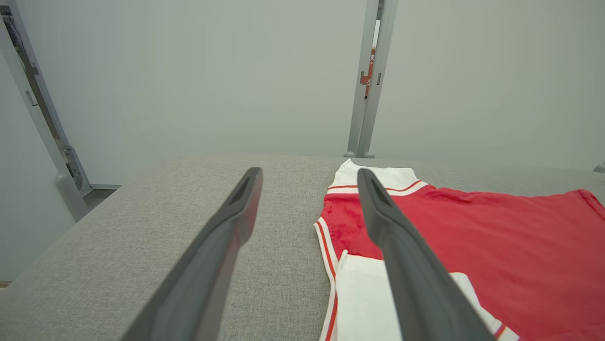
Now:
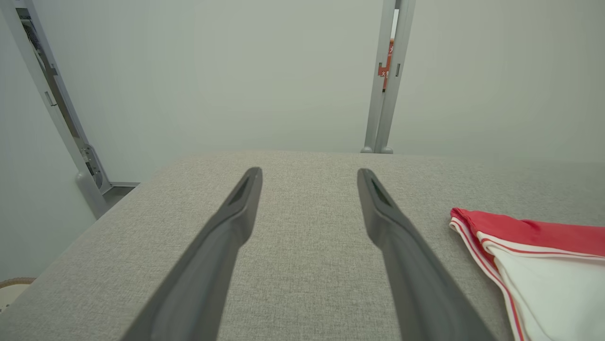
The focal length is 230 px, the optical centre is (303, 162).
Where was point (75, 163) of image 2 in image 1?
[55, 164]
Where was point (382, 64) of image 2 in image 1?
[364, 73]
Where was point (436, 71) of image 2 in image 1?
[415, 80]
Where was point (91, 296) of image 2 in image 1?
[74, 292]
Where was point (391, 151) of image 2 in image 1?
[373, 156]
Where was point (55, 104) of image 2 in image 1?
[35, 104]
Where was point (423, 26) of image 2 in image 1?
[402, 38]
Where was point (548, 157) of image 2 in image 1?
[518, 163]
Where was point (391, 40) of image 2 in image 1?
[373, 49]
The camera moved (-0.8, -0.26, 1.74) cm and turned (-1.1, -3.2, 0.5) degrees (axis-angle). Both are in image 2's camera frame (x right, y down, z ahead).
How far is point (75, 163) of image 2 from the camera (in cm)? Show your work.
Same point in image 1: (55, 164)
Lens distortion: too large to triangulate
Depth ≈ 60.1 cm
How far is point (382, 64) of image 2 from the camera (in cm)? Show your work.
Same point in image 1: (364, 73)
Lens distortion: small
With the camera's turn undone = (364, 73) rotated by (1.1, 3.2, -0.5) degrees = (378, 66)
Disparity in x = 378 - 382 = -4 px, too small to triangulate
Depth ≈ 64.9 cm
